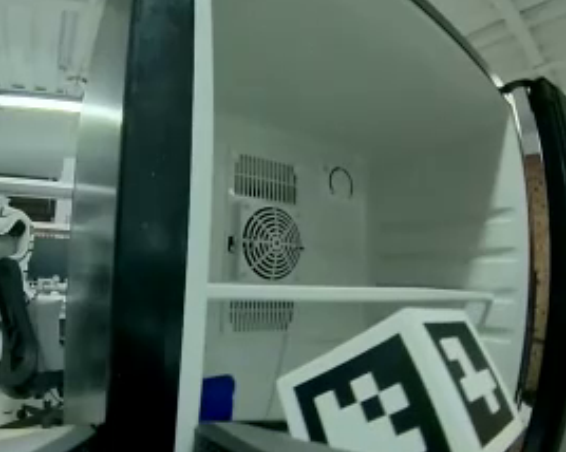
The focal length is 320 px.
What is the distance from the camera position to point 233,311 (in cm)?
33.9

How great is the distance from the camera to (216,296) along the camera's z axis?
0.132 meters

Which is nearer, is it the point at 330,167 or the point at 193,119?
the point at 193,119

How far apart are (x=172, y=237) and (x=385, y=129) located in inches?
15.14

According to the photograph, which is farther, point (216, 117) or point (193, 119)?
point (216, 117)

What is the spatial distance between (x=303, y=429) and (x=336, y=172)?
0.374 meters

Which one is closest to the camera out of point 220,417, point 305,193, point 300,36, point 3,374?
point 220,417

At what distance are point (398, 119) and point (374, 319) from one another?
0.254 m

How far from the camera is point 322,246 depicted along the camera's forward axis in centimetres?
42.6

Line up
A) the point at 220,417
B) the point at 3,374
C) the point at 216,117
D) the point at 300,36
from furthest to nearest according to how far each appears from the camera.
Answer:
the point at 3,374
the point at 216,117
the point at 300,36
the point at 220,417

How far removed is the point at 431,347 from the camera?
121 millimetres

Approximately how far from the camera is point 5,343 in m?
1.072

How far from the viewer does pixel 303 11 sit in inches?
8.55

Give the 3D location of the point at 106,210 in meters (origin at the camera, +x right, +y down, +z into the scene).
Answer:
(-0.057, -0.007, 0.095)

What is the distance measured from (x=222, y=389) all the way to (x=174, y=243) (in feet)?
0.555

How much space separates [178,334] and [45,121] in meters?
3.958

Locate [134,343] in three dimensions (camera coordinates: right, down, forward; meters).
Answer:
(-0.041, 0.035, 0.082)

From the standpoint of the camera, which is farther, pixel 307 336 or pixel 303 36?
pixel 307 336

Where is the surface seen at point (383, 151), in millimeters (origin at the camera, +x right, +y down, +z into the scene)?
(140, -102, 468)

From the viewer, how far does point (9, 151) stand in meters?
2.680

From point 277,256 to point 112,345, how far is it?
0.938ft

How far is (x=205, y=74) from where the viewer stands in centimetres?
10.0

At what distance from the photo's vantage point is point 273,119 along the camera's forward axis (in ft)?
1.218
